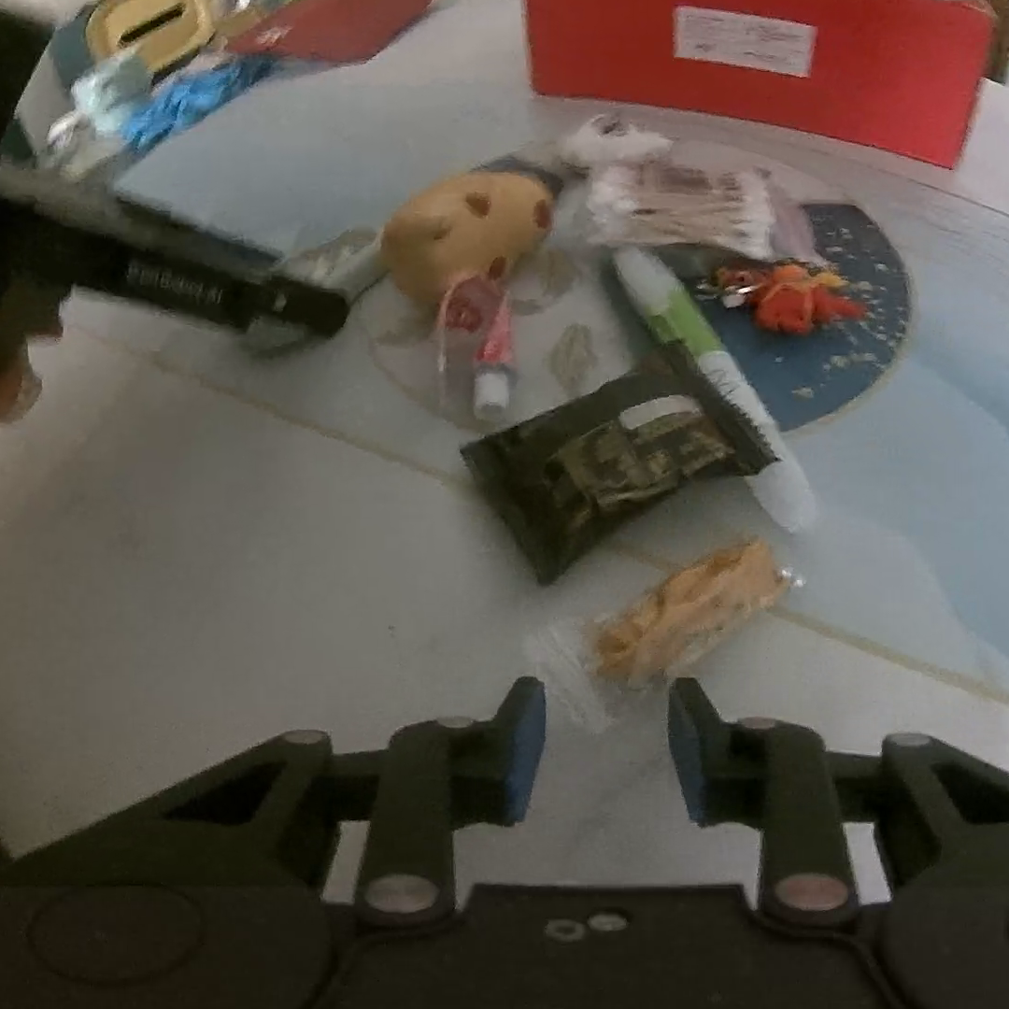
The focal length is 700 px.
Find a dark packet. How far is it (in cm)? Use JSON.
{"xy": [564, 476], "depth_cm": 18.7}
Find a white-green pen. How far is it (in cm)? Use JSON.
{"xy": [782, 489], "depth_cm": 20.1}
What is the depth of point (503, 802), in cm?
9.0
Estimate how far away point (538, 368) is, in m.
0.25
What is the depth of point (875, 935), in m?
0.05
